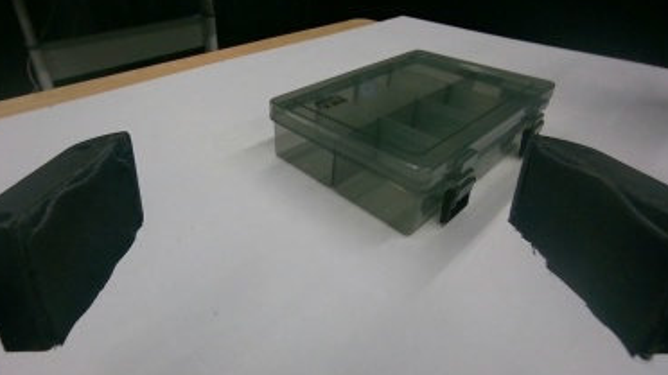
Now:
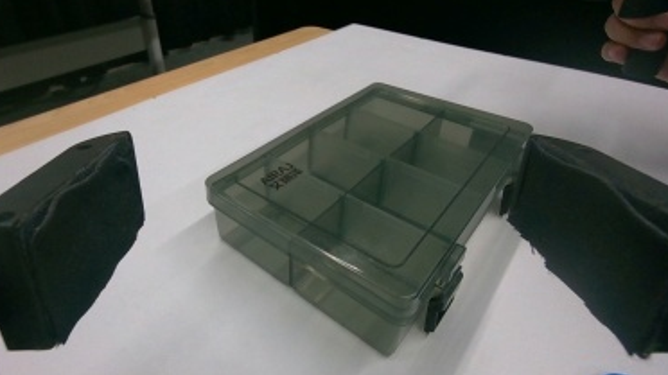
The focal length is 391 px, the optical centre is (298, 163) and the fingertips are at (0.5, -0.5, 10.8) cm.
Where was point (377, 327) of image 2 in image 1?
[404, 214]
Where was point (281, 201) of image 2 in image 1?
[330, 115]
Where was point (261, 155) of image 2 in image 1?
[315, 89]
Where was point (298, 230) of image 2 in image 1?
[344, 133]
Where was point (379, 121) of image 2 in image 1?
[418, 76]
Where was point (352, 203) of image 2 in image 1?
[388, 123]
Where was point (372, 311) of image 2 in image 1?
[396, 184]
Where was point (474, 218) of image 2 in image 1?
[488, 135]
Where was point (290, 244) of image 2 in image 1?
[335, 143]
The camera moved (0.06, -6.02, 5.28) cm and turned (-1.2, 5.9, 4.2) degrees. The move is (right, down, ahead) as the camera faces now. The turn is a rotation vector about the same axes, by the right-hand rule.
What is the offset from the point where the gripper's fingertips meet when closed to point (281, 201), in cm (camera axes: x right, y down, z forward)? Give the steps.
In image 1: (330, 115)
Lens distortion: small
Corrected for the turn = (330, 115) rotated by (1.2, -5.9, -4.2) degrees = (286, 106)
Disparity in y = 106 − 201 = -95 px
Pixels from centre = 106 − 163 = -57 px
Depth = (focal length × move down − pixels from centre × move ahead) ÷ disparity = (391 × (-6.02) − (-57) × 5.28) ÷ (-95) = (-2353.82 − (-300.96)) ÷ (-95) = -2052.86 ÷ (-95) = 21.6 cm
Right of the camera = (x − centre x) × depth ÷ focal length = (281 − 298) × 21.6 ÷ 391 = -0.9 cm
Down from the camera = (y − centre y) × depth ÷ focal length = (201 − 163) × 21.6 ÷ 391 = 2.1 cm
Offset = (right, down, depth) − fingertips = (-0.9, 2.1, 21.6) − (0.5, -0.5, 10.8) = (-1.4, 2.6, 10.8) cm
Would the fingertips close on that exact spot? no
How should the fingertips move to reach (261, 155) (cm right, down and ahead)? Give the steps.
In image 1: (315, 89)
Lens distortion: small
Corrected for the turn = (315, 89) rotated by (1.2, -5.9, -4.2) degrees = (269, 81)
Disparity in y = 81 − 155 = -74 px
Pixels from centre = 81 − 163 = -82 px
Depth = (focal length × move down − pixels from centre × move ahead) ÷ disparity = (391 × (-6.02) − (-82) × 5.28) ÷ (-74) = (-2353.82 − (-432.96)) ÷ (-74) = -1920.86 ÷ (-74) = 26.0 cm
Right of the camera = (x − centre x) × depth ÷ focal length = (261 − 298) × 26.0 ÷ 391 = -2.5 cm
Down from the camera = (y − centre y) × depth ÷ focal length = (155 − 163) × 26.0 ÷ 391 = -0.5 cm
Offset = (right, down, depth) − fingertips = (-2.5, -0.5, 26.0) − (0.5, -0.5, 10.8) = (-3.0, 0.0, 15.2) cm
Would the fingertips close on that exact spot? no
